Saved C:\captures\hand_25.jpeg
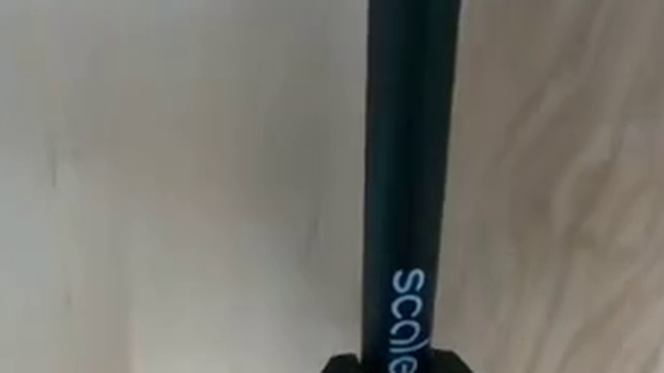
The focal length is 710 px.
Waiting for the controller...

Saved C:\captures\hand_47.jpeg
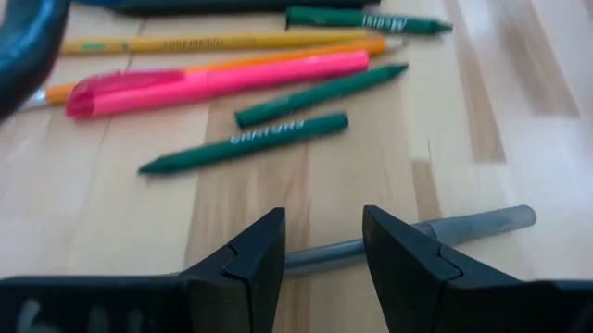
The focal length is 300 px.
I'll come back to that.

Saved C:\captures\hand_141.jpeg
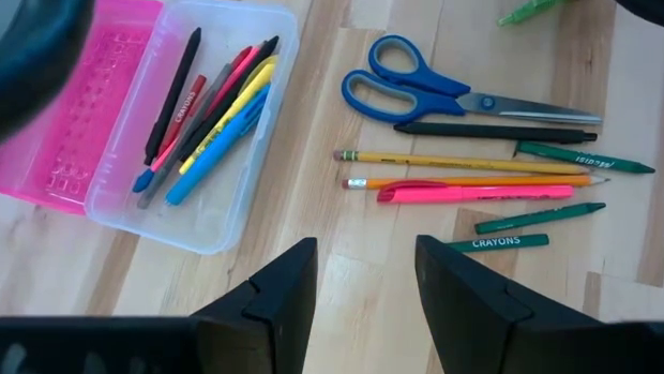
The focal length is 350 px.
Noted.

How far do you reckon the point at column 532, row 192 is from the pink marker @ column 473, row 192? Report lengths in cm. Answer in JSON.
{"result_cm": 4.0}
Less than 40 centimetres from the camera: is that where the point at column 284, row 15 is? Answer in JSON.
{"result": true}
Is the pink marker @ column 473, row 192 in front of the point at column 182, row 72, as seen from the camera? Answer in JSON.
{"result": true}
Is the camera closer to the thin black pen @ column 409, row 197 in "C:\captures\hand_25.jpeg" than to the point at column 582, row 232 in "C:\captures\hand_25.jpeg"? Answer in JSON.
{"result": true}
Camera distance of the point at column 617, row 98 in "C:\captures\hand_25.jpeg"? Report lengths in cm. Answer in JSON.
{"result_cm": 9.6}
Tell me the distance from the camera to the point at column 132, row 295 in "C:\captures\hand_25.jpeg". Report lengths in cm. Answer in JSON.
{"result_cm": 11.1}
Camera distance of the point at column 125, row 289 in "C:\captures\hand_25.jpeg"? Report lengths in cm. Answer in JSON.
{"result_cm": 11.0}
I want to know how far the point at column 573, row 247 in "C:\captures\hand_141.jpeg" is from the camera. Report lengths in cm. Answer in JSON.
{"result_cm": 23.6}
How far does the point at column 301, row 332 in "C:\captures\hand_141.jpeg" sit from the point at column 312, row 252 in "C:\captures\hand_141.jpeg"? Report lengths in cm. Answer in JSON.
{"result_cm": 2.0}
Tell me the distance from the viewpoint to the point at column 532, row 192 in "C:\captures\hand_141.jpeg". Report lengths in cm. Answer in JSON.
{"result_cm": 24.5}
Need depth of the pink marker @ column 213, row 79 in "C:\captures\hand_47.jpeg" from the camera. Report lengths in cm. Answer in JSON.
{"result_cm": 12.6}
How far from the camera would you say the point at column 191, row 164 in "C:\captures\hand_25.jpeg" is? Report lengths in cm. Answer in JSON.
{"result_cm": 10.0}
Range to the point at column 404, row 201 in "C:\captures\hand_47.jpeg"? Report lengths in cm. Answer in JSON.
{"result_cm": 11.5}
